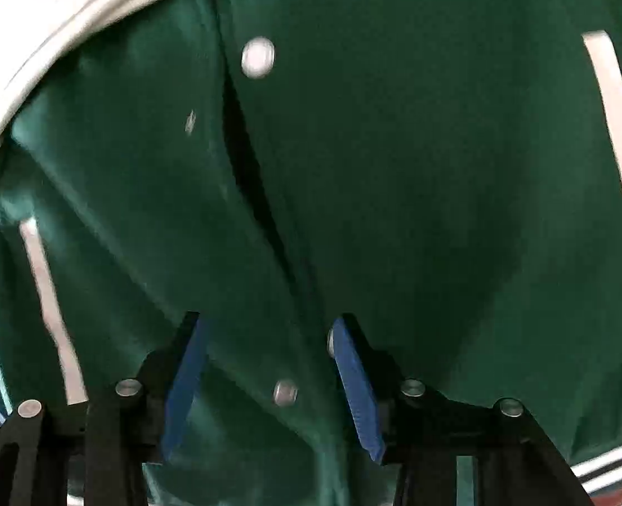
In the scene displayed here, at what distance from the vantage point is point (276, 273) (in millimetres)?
129

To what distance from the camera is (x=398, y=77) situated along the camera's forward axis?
0.368 ft

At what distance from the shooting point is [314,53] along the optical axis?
0.113 meters

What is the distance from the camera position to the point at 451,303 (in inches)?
4.93

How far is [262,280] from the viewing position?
0.425 feet

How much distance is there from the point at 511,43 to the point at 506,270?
0.295 feet

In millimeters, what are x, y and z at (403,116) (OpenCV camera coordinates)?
(34, -48, 115)

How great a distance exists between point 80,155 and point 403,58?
0.145m

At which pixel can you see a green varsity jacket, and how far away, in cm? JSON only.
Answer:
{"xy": [411, 189], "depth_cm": 12.0}

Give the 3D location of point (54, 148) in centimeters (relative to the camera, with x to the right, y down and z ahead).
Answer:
(-12.3, -4.9, 12.9)

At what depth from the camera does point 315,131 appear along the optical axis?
4.70 inches

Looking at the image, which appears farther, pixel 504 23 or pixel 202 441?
pixel 202 441

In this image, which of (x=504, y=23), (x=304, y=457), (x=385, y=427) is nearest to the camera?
(x=385, y=427)

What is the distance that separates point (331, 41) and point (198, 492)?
0.227 m

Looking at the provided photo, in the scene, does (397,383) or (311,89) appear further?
(311,89)

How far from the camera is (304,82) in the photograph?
4.58 inches

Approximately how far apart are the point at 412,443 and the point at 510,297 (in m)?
0.084

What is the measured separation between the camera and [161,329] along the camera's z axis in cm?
14.3
